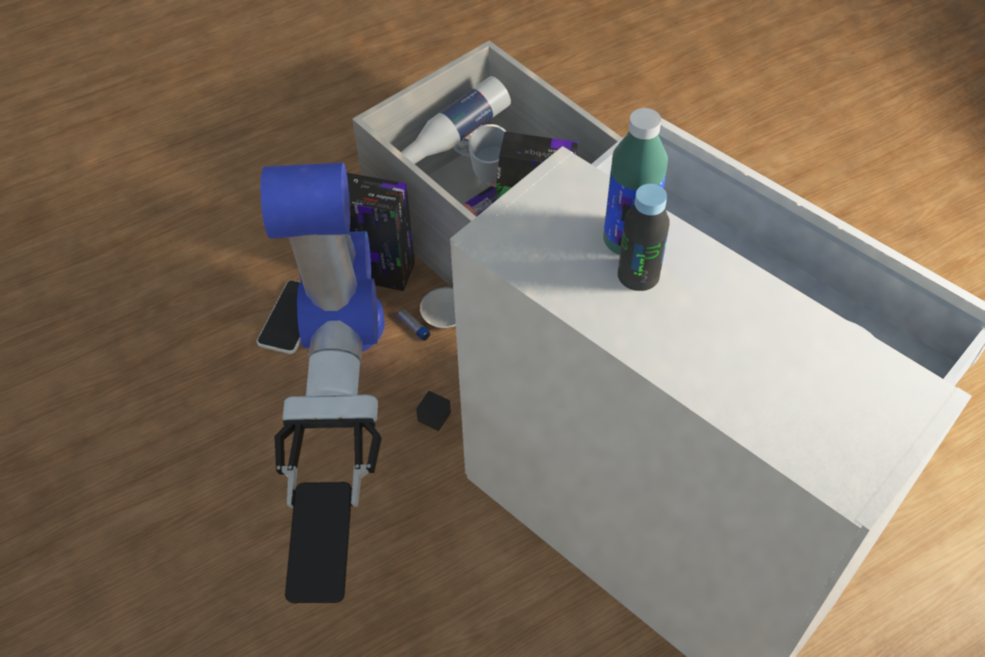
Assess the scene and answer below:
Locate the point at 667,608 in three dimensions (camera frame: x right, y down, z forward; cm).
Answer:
(22.8, 36.4, 138.0)

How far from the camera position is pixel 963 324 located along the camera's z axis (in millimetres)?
1146

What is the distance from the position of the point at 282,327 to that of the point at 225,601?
473mm

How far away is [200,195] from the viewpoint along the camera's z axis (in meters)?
1.954

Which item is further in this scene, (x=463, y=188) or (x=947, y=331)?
(x=463, y=188)

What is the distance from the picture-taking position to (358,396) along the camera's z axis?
138.7 centimetres

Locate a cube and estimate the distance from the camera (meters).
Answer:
[433,411], 1.628 meters

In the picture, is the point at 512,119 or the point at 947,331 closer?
the point at 947,331

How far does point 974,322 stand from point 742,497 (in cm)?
32.4

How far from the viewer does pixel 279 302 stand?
179.3cm

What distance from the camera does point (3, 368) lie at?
172.9 cm

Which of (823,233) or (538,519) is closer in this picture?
(823,233)

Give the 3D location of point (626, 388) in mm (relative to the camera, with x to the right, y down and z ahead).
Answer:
(139, 63, 1098)

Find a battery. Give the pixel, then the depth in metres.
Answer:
(413, 325), 1.751 metres

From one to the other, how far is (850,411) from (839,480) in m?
0.079

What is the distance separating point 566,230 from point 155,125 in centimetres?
119.3

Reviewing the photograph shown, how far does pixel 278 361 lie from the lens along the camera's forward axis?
5.683 feet

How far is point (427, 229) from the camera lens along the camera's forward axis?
1763 mm

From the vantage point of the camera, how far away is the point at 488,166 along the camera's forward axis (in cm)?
183.5
